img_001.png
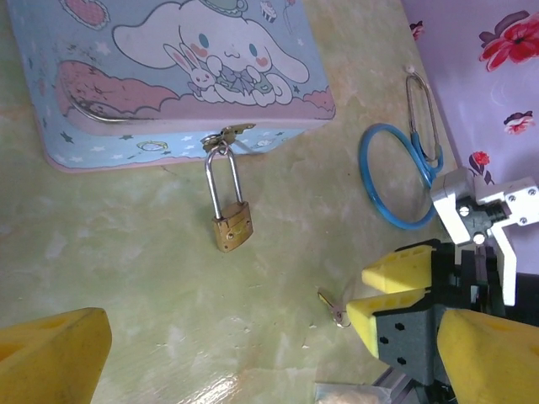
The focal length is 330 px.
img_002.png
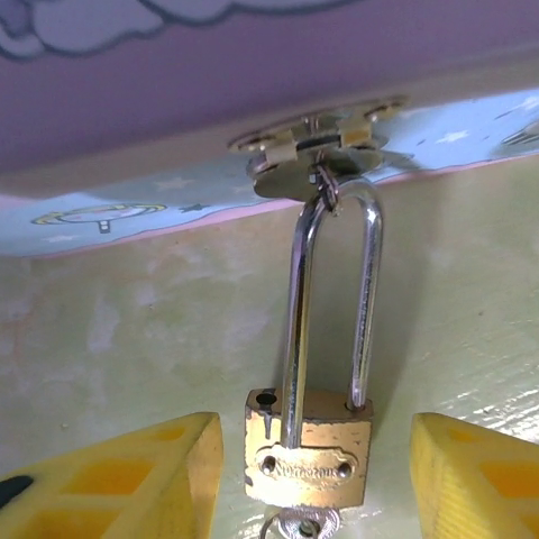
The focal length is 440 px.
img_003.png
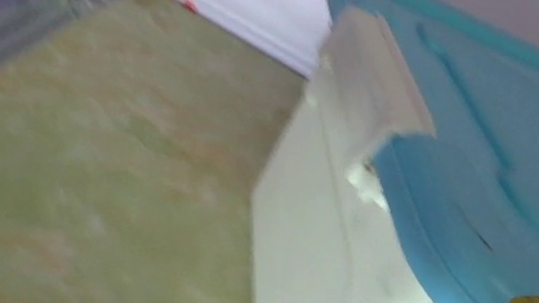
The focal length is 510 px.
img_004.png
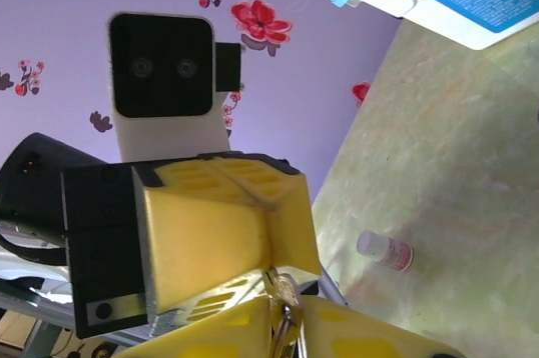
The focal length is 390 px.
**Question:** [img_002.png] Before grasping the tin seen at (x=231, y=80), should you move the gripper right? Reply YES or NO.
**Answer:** NO

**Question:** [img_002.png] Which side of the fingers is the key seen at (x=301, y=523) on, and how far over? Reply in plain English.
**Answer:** 0.3 cm to the left, more or less.

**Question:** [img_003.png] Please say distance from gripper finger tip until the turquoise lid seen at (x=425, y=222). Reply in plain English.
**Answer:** approx 8.0 cm

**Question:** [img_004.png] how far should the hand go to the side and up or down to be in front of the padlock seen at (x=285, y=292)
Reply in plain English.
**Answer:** Move the gripper 0.0 cm to the right and 1.0 cm up.

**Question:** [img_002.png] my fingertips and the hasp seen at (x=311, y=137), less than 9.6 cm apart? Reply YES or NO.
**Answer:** YES

